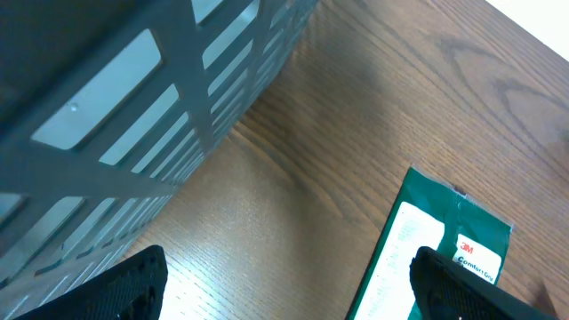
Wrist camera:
[request] For alignment with the green pack, would you move the gripper left or right?
[reply] right
[request] Suppose you drive the end effector forward by 30 centimetres. Would you still come up short of the green pack? (yes/no)
[reply] no
